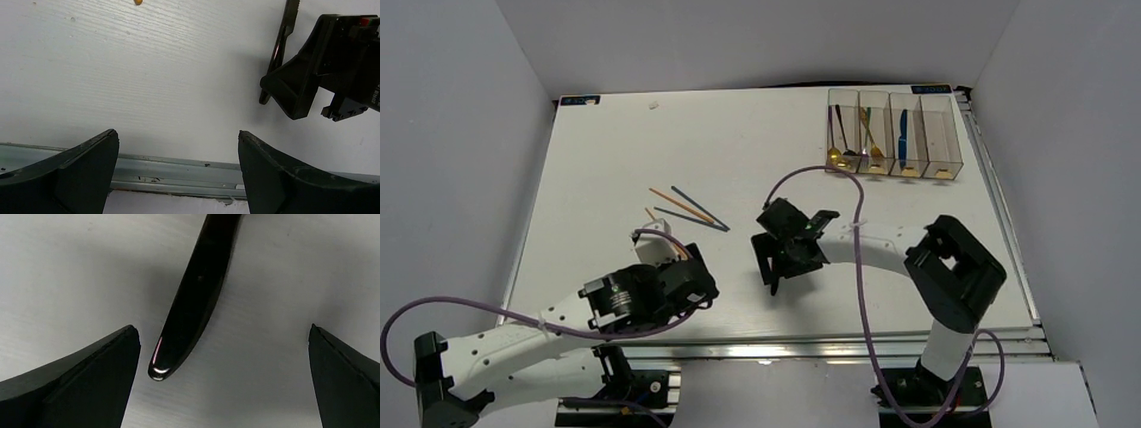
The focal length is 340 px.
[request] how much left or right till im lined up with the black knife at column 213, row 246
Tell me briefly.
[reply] Roughly 3 mm left.
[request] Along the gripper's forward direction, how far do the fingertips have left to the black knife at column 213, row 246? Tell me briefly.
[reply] The black knife at column 213, row 246: 16 mm.
